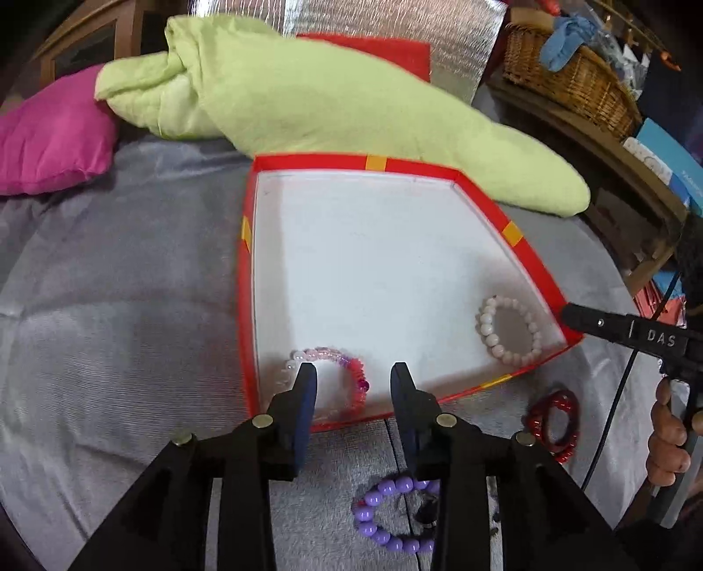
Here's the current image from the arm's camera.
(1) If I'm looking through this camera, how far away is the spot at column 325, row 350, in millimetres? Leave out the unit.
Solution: 162
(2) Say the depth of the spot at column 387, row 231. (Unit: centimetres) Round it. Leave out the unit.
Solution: 24
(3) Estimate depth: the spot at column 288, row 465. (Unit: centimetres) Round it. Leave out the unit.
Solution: 6
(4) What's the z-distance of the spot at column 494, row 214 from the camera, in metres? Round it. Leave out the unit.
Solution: 0.27
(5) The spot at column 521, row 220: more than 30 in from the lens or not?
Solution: no
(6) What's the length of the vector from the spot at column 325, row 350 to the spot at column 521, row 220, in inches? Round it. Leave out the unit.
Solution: 14
